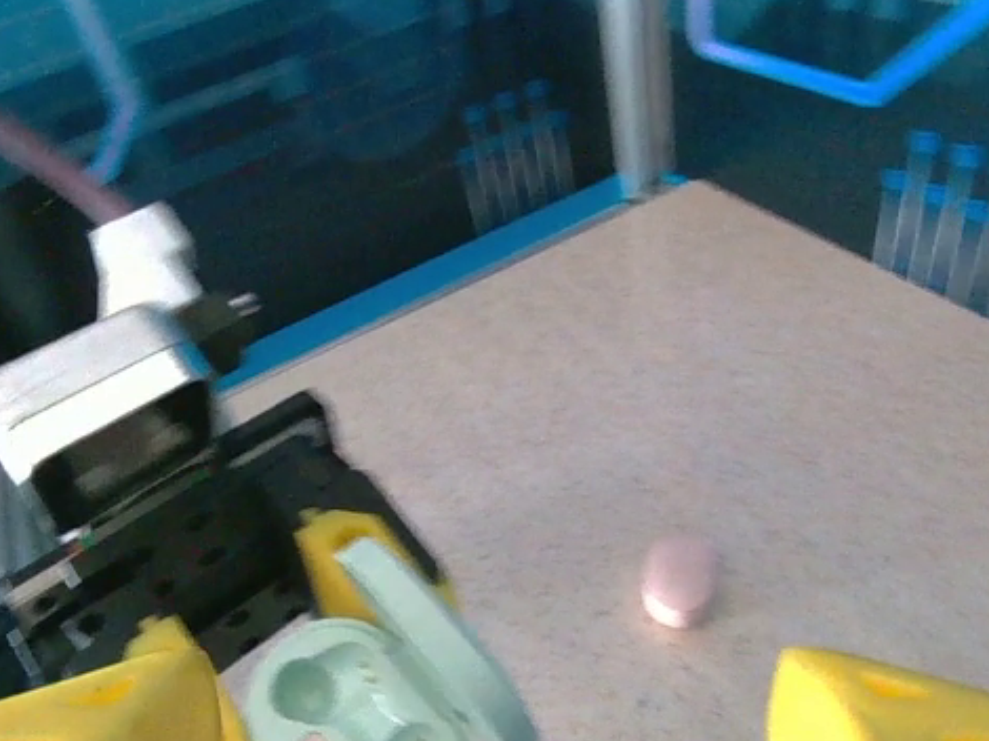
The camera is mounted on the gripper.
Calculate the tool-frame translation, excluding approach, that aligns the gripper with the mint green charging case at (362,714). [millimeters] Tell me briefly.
Roughly 29 mm to the left and 78 mm down.
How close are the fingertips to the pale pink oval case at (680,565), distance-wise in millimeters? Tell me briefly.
It's 440 mm.
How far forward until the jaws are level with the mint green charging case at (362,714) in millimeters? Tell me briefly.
Roughly 67 mm.
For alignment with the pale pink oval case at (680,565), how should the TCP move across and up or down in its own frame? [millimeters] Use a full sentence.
Move the gripper 120 mm to the right and 252 mm down.
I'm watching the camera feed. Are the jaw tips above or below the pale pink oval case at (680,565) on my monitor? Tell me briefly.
The jaw tips appear below the pale pink oval case at (680,565) in the image.
